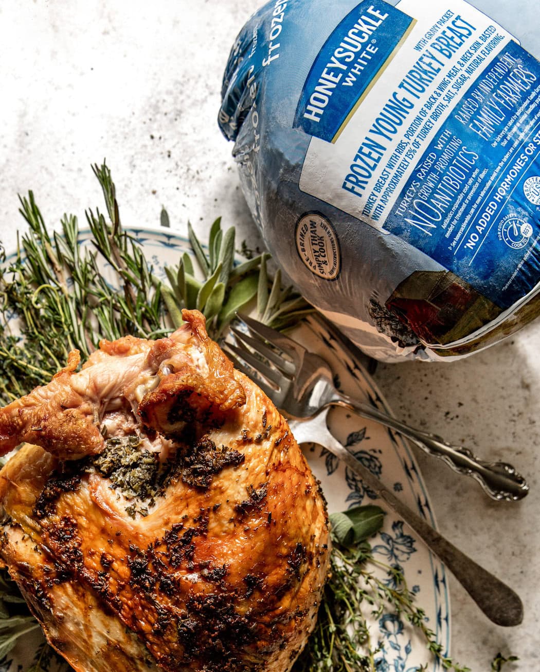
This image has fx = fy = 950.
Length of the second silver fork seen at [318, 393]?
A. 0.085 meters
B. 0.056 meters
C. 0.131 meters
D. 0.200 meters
D.
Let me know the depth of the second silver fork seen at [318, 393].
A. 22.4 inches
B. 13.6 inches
A.
